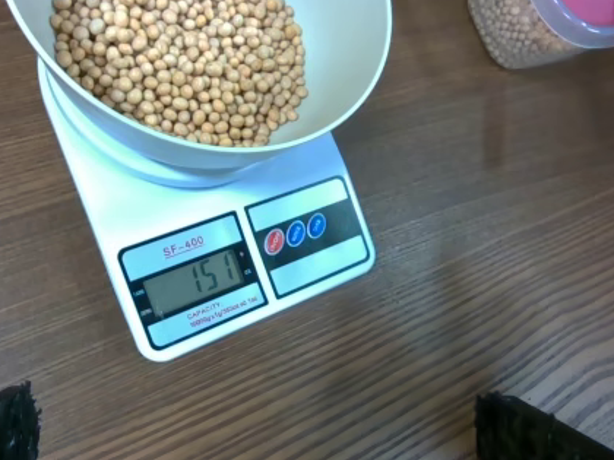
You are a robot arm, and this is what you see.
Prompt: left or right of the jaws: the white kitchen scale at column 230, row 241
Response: left

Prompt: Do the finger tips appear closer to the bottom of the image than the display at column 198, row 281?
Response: yes

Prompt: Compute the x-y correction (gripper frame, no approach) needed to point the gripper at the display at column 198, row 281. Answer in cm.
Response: left by 3.8 cm, down by 5.6 cm

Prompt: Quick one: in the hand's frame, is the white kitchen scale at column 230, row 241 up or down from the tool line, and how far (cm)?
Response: down by 4.0 cm

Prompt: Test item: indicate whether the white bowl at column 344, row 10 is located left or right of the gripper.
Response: right

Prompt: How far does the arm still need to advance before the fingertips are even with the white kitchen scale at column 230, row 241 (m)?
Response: 0.167 m

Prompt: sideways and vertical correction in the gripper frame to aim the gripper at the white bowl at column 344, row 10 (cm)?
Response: right by 4.0 cm, up by 7.5 cm

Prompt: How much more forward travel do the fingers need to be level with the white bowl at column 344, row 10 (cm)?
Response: 20.7 cm

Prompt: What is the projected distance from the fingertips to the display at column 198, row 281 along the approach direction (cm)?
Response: 15.1 cm

